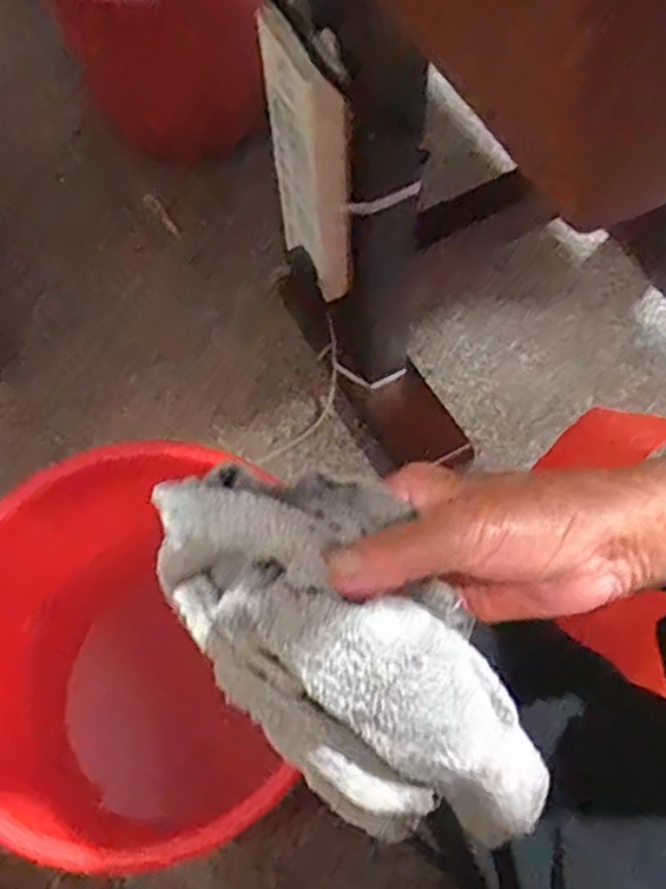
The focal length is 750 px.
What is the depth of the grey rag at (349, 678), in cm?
26.2
